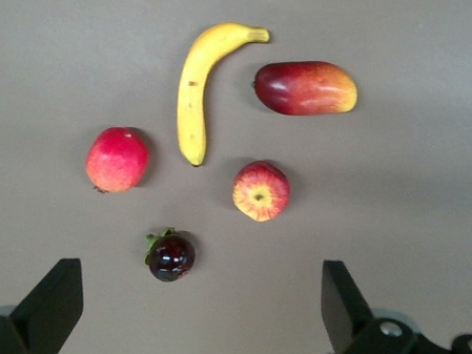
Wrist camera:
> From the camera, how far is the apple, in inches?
18.8 inches.
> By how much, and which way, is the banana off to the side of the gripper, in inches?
Left by 1.0 inches.
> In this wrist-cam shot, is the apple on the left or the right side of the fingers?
Right.
